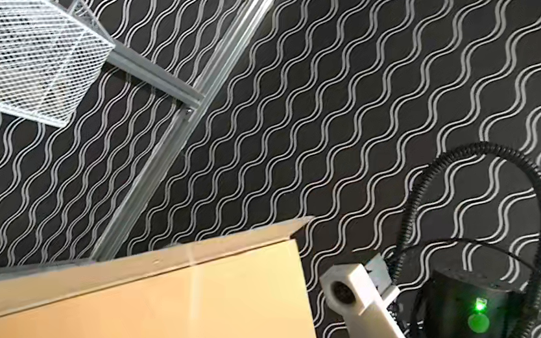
**Find out if the point at (197, 63) is farther than 52 centimeters from the camera
A. No
B. Yes**
B.

**What's the distance to the point at (287, 154) from the camera position?
A. 86.6 centimeters
B. 138.9 centimeters
C. 54.0 centimeters
D. 33.7 centimeters**
A.

**How far is the point at (463, 326) from where the picture was taken?
A. 80.7 centimeters
B. 19.0 centimeters
C. 39.1 centimeters**
C.

**Estimate how far from the lens the point at (47, 105) is.
A. 19.1 centimeters
B. 41.3 centimeters
C. 89.1 centimeters**
B.

